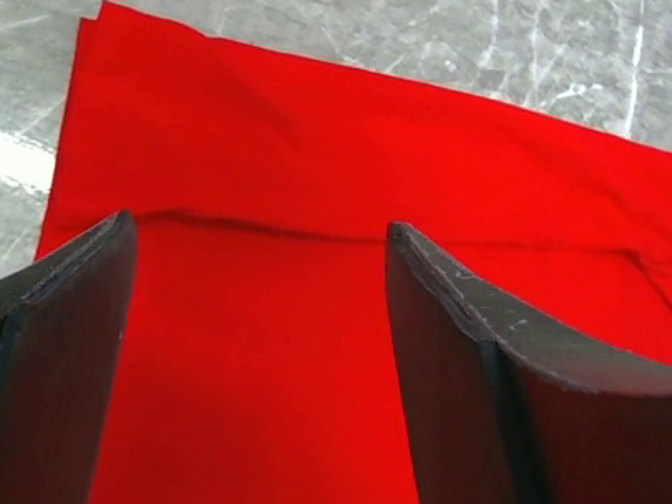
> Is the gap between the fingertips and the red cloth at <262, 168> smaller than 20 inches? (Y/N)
Y
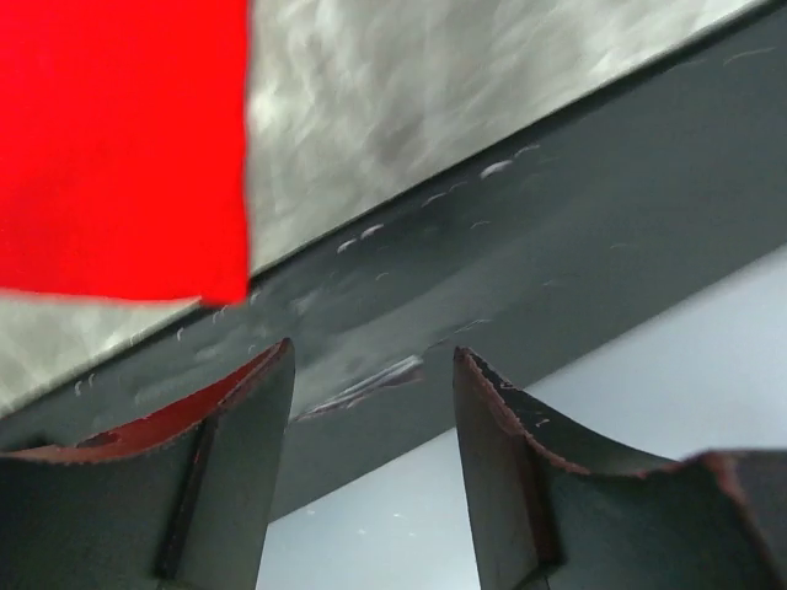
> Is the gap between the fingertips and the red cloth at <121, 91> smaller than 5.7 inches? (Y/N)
Y
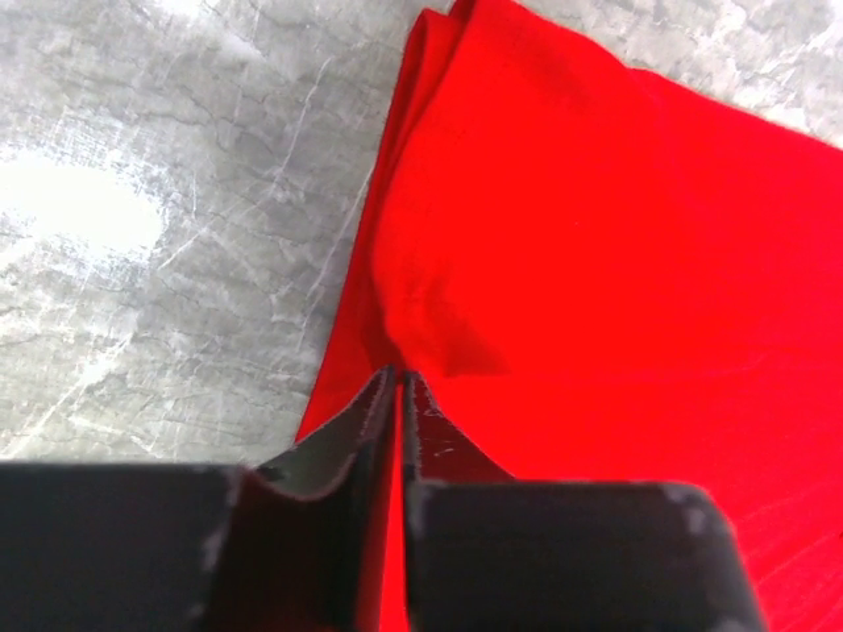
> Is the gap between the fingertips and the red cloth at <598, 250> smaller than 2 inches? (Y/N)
N
